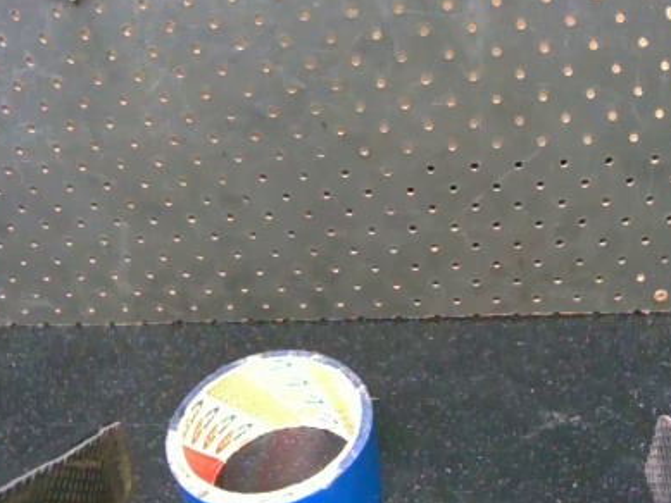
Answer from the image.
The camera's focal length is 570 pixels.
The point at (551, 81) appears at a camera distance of 29.6 cm.
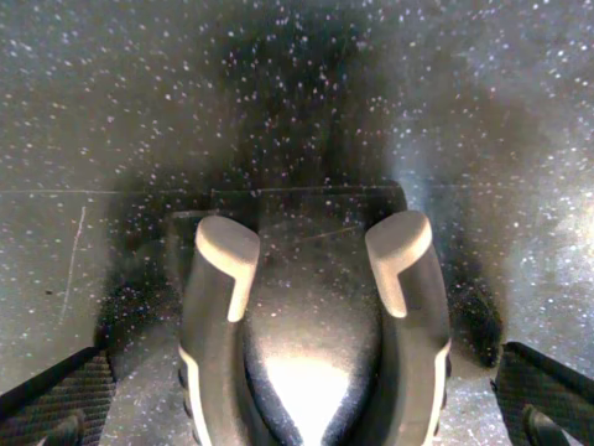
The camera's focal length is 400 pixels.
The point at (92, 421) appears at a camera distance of 8.6 cm.
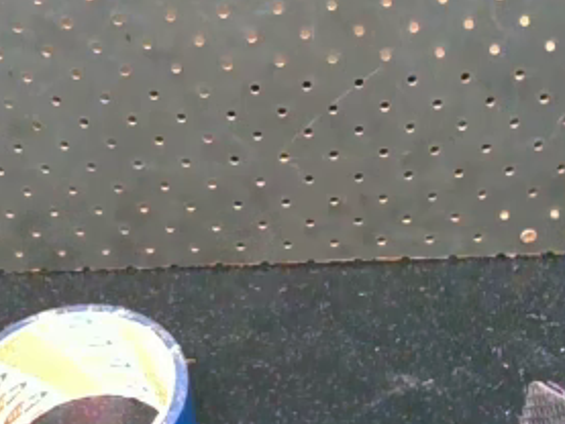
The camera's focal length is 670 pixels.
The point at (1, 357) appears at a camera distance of 25.2 cm.
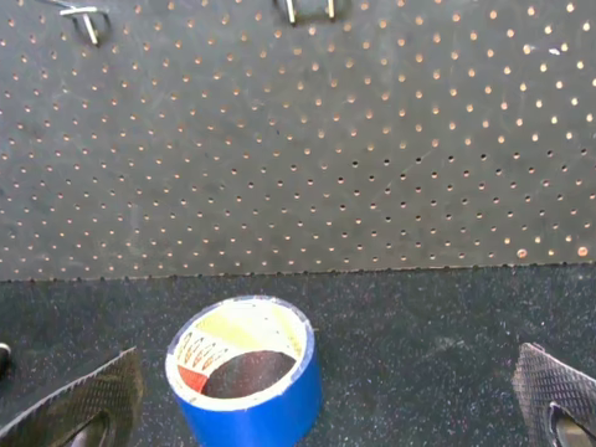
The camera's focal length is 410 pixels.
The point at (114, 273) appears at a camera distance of 42.0 cm.
